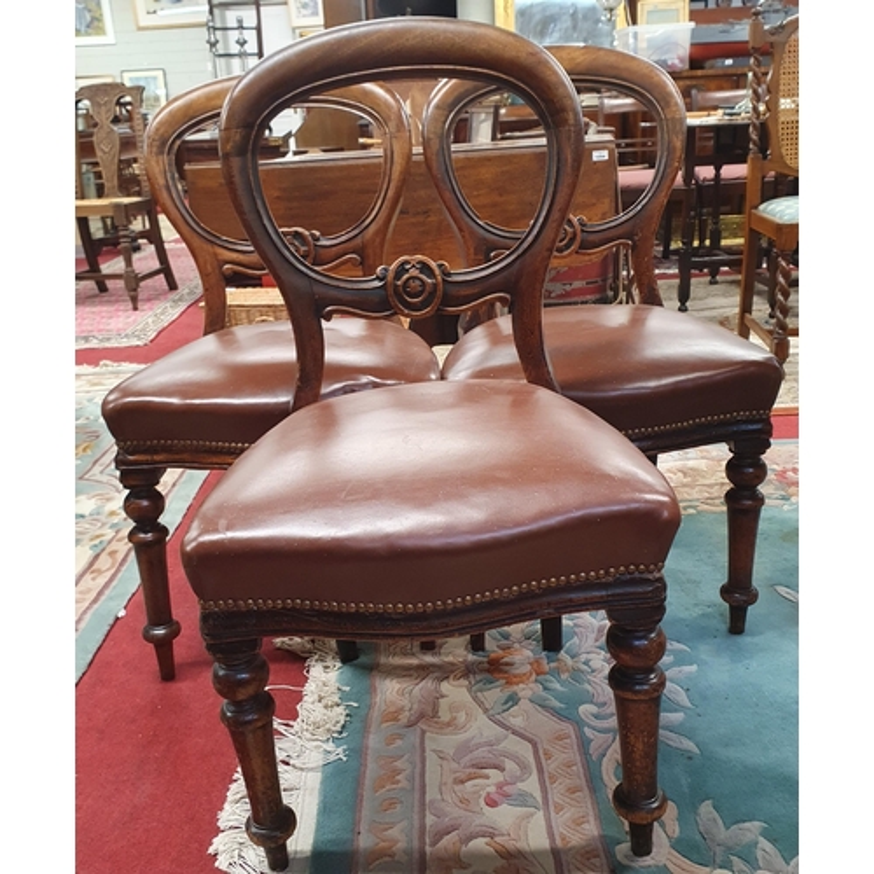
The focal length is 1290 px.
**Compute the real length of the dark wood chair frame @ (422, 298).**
Around 0.90 m, longest side.

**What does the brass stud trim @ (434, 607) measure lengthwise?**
My estimate is 0.44 m.

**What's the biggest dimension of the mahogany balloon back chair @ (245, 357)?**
Around 0.81 m long.

